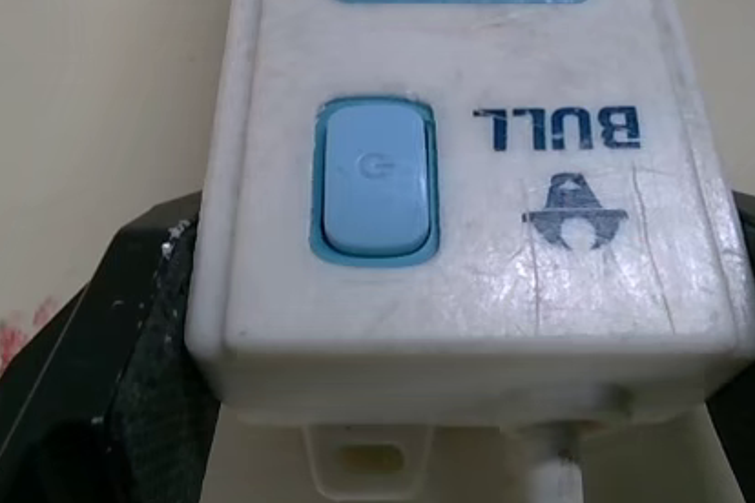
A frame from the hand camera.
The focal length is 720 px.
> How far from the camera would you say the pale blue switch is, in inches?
Maybe 3.0 inches.
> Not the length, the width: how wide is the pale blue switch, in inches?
Probably around 0.4 inches.
